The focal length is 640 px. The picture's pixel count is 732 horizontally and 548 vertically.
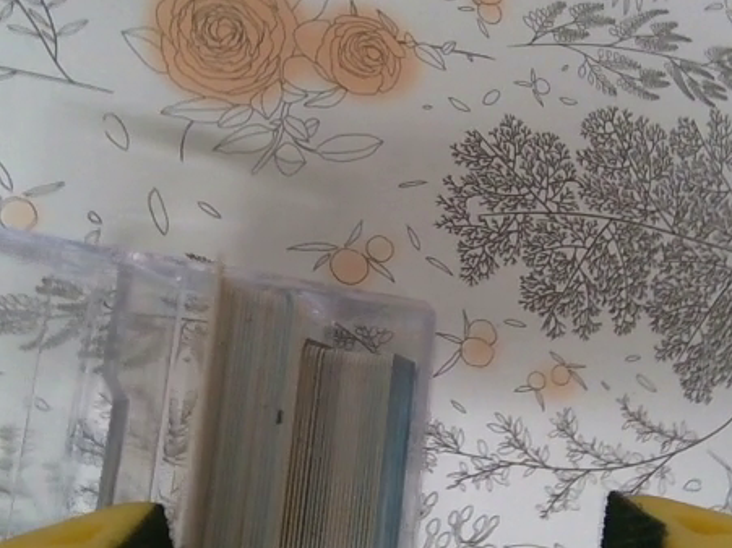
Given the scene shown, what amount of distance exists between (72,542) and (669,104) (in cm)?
23.2

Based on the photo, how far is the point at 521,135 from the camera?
0.211 metres

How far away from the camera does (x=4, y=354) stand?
0.529 ft

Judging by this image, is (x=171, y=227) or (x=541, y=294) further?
(x=541, y=294)

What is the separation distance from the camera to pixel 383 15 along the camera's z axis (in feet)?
0.667

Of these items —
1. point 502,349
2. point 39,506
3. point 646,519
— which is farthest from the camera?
point 502,349

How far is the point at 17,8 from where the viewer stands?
0.570ft

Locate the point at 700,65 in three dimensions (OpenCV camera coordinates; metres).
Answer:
(0.126, -0.079, 0.236)

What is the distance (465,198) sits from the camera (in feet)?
0.663

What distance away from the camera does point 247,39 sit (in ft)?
0.623

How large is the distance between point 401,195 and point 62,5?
10.9cm

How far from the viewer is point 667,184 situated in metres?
0.225

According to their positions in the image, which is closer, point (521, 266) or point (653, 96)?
point (521, 266)

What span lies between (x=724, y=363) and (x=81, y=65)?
22.9 centimetres

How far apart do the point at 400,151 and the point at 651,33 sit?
0.113 meters

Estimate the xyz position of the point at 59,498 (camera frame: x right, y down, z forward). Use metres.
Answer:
(-0.078, 0.057, 0.160)

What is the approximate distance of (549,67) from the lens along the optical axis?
21.8cm
